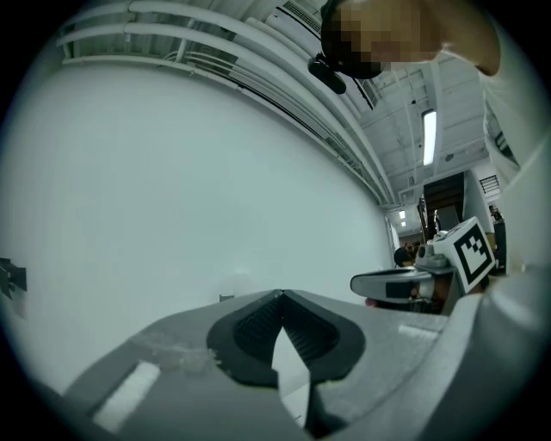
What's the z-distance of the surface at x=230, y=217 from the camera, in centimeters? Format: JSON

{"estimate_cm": 57}

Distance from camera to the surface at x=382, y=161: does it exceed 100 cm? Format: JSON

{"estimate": true}

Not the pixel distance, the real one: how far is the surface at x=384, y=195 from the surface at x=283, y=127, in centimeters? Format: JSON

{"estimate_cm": 264}

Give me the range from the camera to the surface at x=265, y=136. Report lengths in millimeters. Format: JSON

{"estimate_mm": 829}

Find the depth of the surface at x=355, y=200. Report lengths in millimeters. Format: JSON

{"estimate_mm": 1669}

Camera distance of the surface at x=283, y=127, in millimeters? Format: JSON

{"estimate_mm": 1001}

